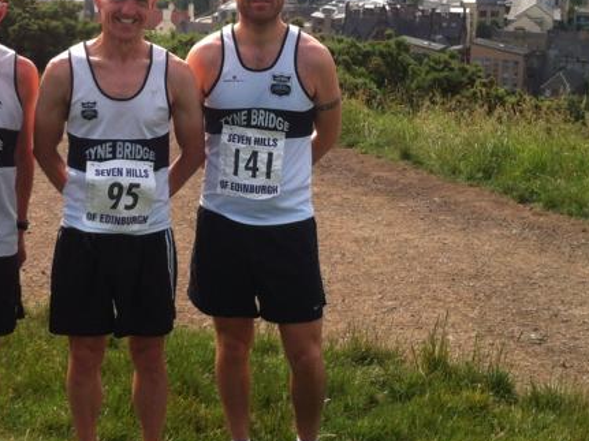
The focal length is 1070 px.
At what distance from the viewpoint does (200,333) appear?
5.66 meters

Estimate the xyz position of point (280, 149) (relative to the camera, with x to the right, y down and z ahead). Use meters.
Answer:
(-0.05, -0.25, 3.79)

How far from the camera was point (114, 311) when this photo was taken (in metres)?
3.73

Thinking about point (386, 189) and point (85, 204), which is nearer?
point (85, 204)

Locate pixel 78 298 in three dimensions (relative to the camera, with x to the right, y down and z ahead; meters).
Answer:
(-0.74, 0.26, 3.65)

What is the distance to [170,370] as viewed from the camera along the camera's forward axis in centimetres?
500

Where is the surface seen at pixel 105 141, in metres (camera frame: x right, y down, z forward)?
(-0.64, -0.27, 3.58)

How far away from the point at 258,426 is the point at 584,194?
522 cm

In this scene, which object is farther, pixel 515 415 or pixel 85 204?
pixel 515 415

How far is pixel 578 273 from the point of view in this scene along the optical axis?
7.24m

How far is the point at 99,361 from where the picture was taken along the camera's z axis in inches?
150

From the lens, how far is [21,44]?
18.7 meters

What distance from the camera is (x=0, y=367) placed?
490 centimetres

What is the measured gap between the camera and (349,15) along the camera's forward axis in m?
57.9

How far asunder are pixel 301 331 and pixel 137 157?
894 millimetres

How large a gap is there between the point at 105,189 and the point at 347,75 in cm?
1337

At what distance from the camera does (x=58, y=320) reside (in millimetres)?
3676

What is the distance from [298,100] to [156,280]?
32.1 inches

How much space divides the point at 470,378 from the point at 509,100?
9.58 meters

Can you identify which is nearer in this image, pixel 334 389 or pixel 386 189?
pixel 334 389

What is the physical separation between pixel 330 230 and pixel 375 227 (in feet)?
1.21

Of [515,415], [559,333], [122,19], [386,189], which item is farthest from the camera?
[386,189]

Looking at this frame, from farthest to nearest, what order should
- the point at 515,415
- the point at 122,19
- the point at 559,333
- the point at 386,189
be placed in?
the point at 386,189
the point at 559,333
the point at 515,415
the point at 122,19
